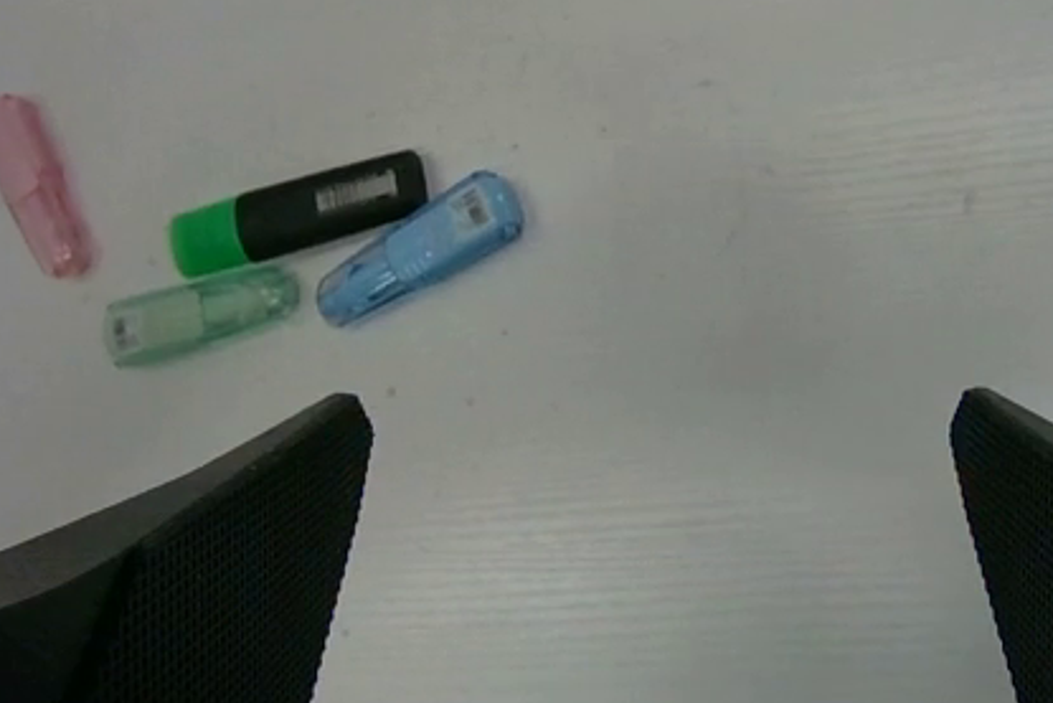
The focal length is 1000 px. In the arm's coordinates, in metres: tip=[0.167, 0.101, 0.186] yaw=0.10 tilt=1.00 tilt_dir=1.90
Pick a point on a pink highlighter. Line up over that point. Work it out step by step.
Pink highlighter: pixel (8, 130)
Going straight down, the gripper lands at: (848, 380)
Offset right in the picture ≈ -0.347 m
Offset up in the picture ≈ 0.101 m
Picture right, in the arm's axes = (cos(yaw), sin(yaw)) = (cos(0.10), sin(0.10)) = (0.995, 0.100)
Picture up, in the arm's axes = (-sin(yaw), cos(yaw)) = (-0.100, 0.995)
Move = offset right * picture right + offset up * picture up = -0.347 * (0.995, 0.100) + 0.101 * (-0.100, 0.995) = (-0.355, 0.066) m
New position = tip + move = (0.167, 0.101) + (-0.355, 0.066) = (-0.188, 0.167) m
Length of the move = sqrt((-0.355)^2 + 0.066^2) = 0.361 m
Lined up to begin with (within 0.02 m)? 0.361 >= 0.02, so no
